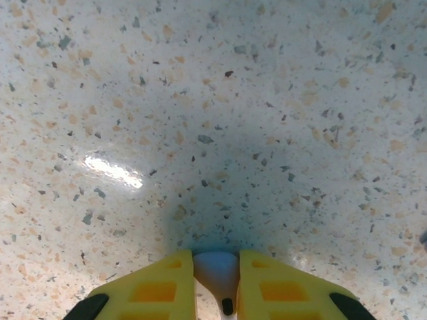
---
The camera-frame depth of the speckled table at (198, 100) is 78 millimeters.
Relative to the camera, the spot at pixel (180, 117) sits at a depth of 80 millimeters.
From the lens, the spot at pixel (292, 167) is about 84 millimeters away.
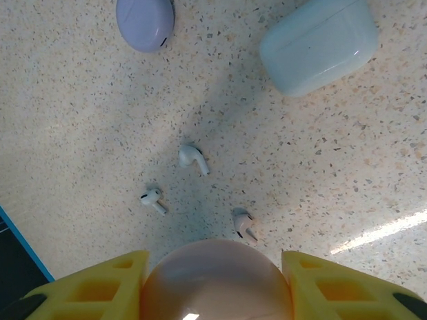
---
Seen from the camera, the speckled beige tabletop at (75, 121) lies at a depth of 322 millimeters.
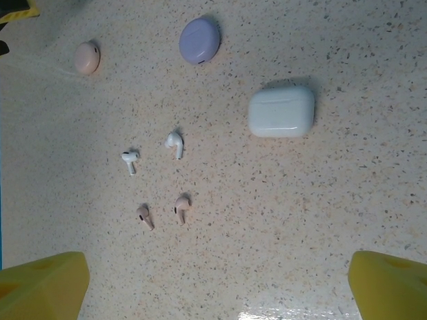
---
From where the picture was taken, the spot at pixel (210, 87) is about 303 millimeters away.
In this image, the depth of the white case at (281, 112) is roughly 234 millimeters.
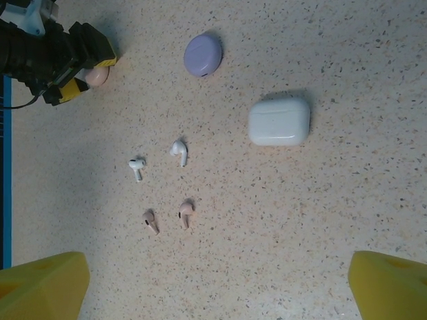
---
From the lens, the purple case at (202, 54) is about 311 millimeters away.
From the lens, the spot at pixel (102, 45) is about 394 millimeters away.
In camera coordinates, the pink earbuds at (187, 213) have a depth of 319 millimeters.
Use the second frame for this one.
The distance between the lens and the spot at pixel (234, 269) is 77 millimeters.
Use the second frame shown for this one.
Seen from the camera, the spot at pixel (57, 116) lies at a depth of 340 millimeters.
